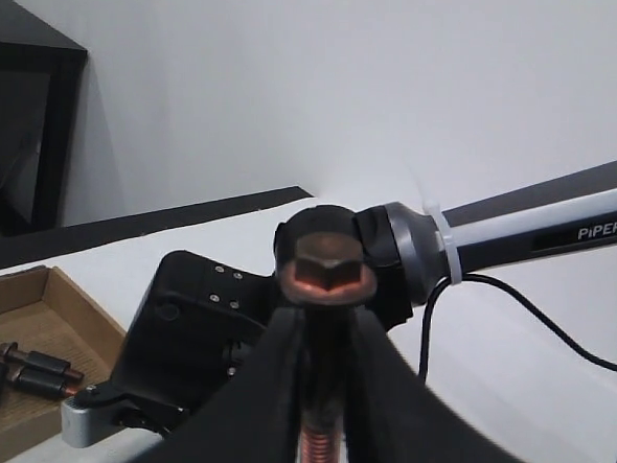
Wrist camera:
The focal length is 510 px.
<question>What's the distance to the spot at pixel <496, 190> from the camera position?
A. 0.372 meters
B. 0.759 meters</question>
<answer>B</answer>
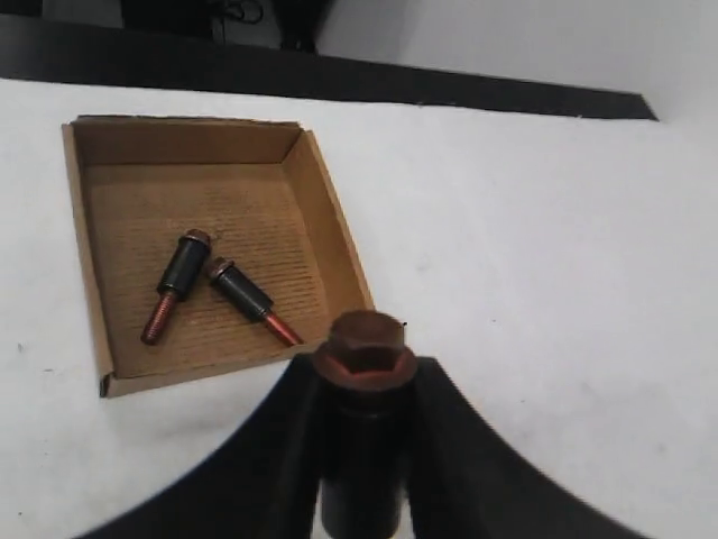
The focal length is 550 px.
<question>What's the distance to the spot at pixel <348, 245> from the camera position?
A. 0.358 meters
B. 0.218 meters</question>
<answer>A</answer>
